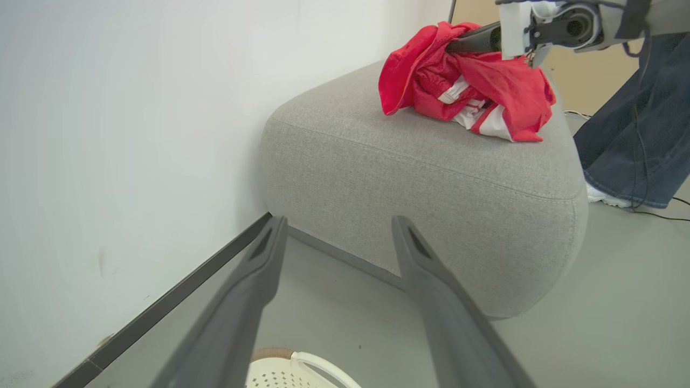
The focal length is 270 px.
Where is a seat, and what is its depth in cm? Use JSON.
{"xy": [420, 177], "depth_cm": 36.4}
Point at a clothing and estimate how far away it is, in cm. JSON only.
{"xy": [474, 86], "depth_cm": 34.4}
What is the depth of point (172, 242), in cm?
46.8
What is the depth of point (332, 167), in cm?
42.1
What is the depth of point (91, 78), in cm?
29.1
